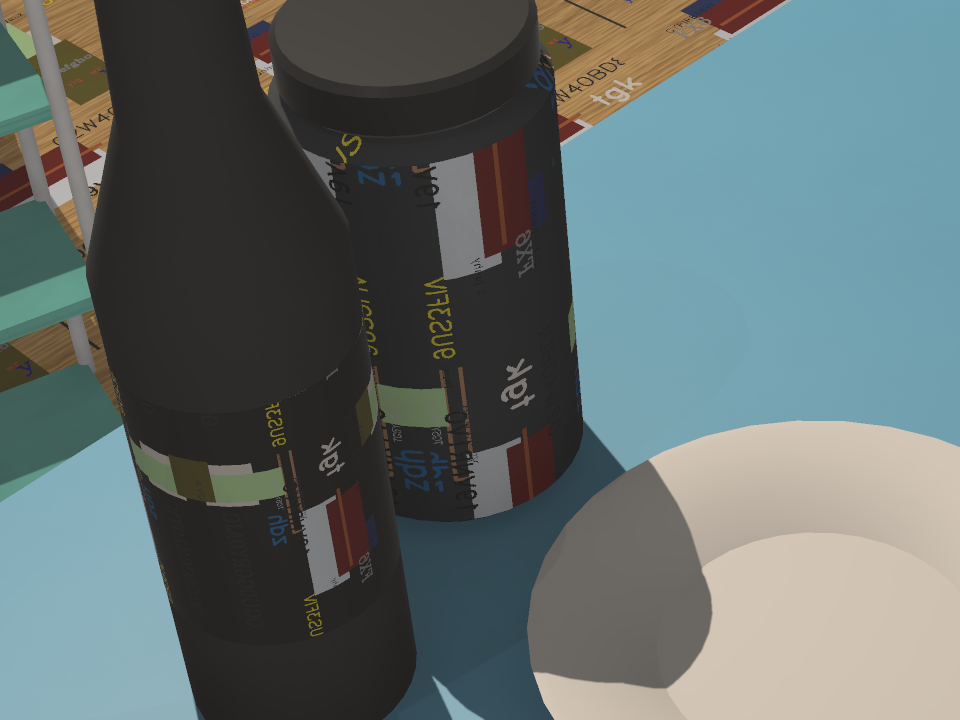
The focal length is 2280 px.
What's the distance from my viewpoint to the spot at x=439, y=384? Round it.
about 0.60 meters
I wonder if the spot at x=104, y=121 is further away from the camera than the jar at x=446, y=234. (Y/N)
Y
Estimate the true distance between the jar at x=446, y=234 and the spot at x=158, y=700. Round it.
about 0.15 meters
which of the spot at x=163, y=122 and the spot at x=158, y=700 does the camera see from farther away
the spot at x=158, y=700
depth of the spot at x=413, y=574
Round it.
about 0.62 meters
More than 0.3 meters between the camera and the spot at x=463, y=422? (Y/N)
Y
distance from camera to the spot at x=671, y=571? Round it.
about 0.61 meters
